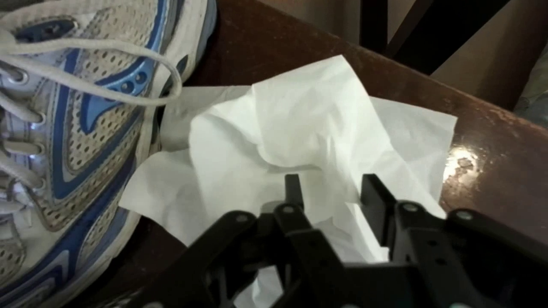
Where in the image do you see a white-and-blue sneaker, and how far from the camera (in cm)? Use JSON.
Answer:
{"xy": [86, 167], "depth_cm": 15.4}

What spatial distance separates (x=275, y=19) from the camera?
0.231 meters

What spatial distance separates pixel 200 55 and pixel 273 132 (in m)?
0.083

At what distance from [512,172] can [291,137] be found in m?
0.152

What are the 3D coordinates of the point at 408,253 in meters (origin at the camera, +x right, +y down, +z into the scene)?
(0.043, 0.031, 0.102)

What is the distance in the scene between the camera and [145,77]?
162 millimetres

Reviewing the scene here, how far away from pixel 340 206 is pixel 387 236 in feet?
0.125

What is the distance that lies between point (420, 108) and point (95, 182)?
0.204 m

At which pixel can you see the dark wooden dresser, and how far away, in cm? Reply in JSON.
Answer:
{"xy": [505, 171], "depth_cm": 20.8}

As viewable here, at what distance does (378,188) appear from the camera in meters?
0.150

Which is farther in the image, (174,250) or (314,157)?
(174,250)

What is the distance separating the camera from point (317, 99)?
18.0 centimetres

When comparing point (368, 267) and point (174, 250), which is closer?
point (368, 267)

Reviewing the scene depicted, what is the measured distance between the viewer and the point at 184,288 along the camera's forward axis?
86mm

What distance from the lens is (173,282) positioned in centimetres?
8.8

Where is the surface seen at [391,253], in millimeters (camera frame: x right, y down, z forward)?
(50, 42, 136)

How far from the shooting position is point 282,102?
0.597ft

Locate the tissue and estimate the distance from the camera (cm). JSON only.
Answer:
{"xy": [308, 128], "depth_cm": 17.8}

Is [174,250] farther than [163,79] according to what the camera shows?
Yes

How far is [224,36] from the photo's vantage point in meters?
0.230
